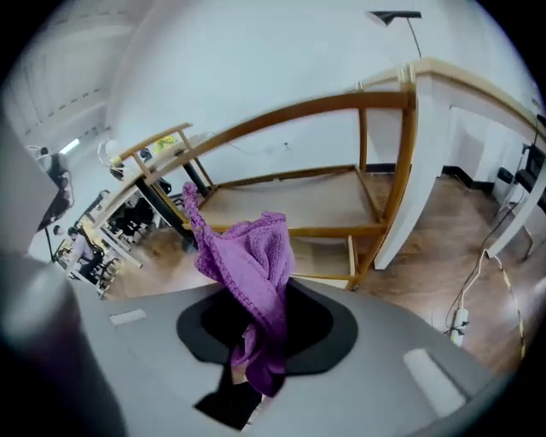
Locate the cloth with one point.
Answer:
(248, 265)

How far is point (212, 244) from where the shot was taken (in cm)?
7.3

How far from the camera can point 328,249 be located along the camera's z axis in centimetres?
63.1

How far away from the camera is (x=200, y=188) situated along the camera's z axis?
3.305ft

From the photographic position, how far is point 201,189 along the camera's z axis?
1.03m

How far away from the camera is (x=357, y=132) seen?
0.75m
